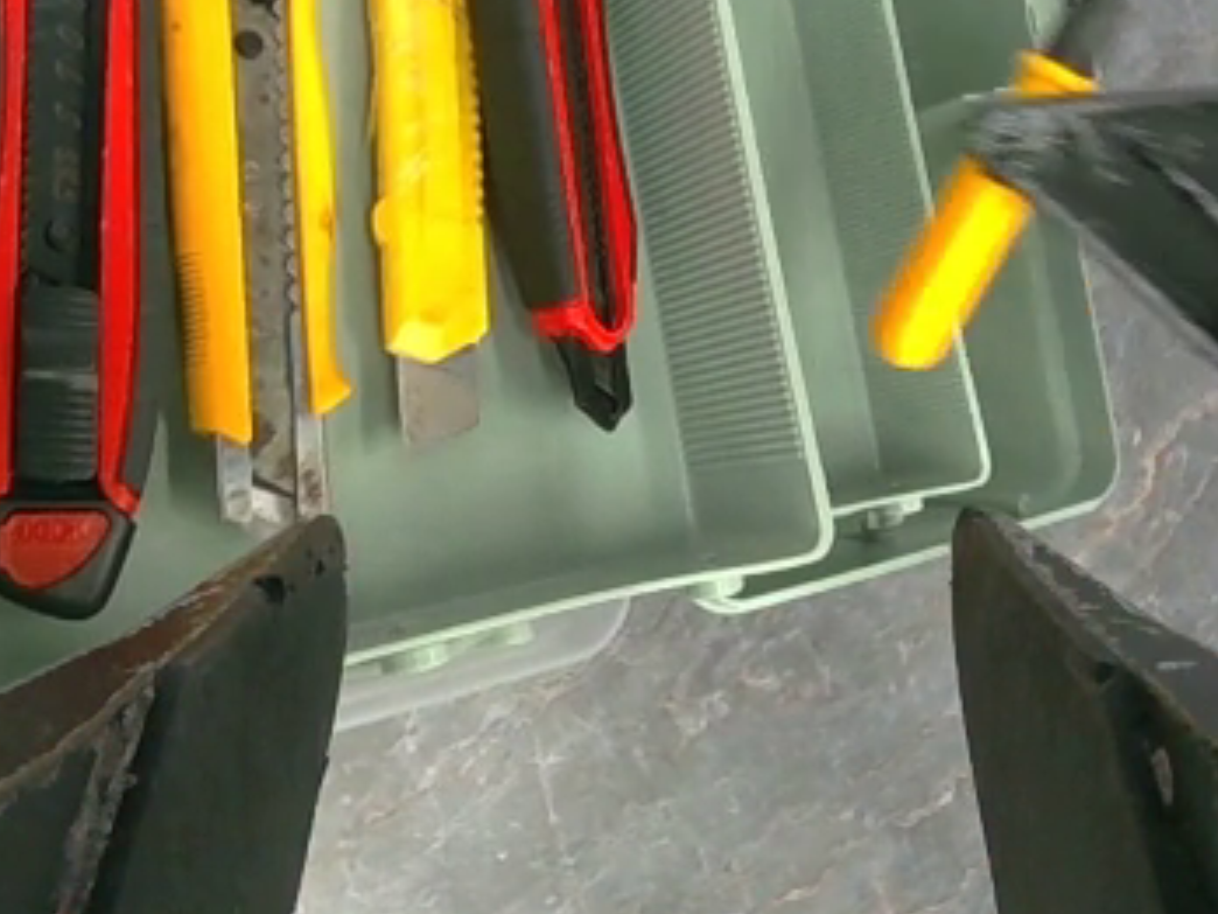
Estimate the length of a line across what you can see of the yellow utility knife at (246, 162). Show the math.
Physical size: about 3.0 cm
Opposite edges: (169, 162), (334, 162)
Apparent size = 334 - 169 = 165 px
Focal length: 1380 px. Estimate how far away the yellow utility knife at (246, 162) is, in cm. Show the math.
Distance = focal length * physical size / apparent size = 1380 * 3.0 / 165 = 25.1 cm
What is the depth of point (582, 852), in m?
0.498
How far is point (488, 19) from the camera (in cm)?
28.0
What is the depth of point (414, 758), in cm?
46.7
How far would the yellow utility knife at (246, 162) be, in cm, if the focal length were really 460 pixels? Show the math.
Distance = focal length * physical size / apparent size = 460 * 3.0 / 165 = 8.4 cm
